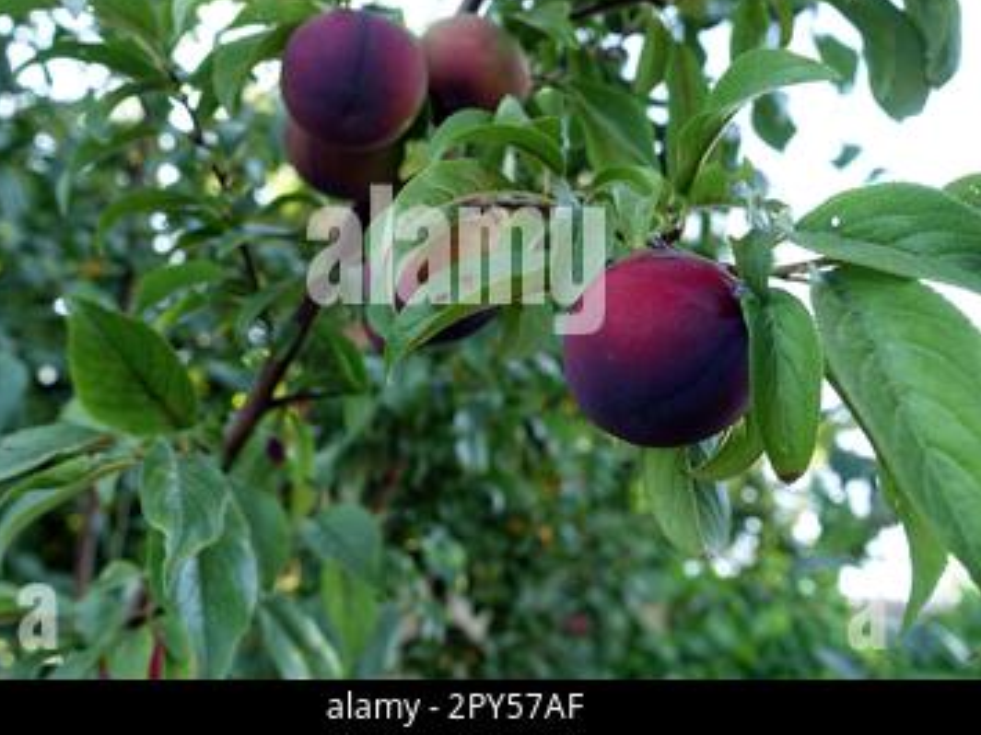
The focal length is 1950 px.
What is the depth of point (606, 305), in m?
0.50
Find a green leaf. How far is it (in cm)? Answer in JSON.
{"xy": [932, 421], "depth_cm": 44.5}
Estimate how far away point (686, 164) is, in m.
0.51
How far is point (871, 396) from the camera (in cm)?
45.4
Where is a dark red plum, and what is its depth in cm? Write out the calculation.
Pixel: (661, 352)
Opposite edges: (645, 446), (681, 252)
Size in pixels = sqrt((681 - 645)^2 + (446 - 252)^2) = 197 px
Actual size ≈ 5.0 cm
Distance from the camera = focal length * actual size / size in pixels = 1950 * 5.0 / 197 = 49.5 cm
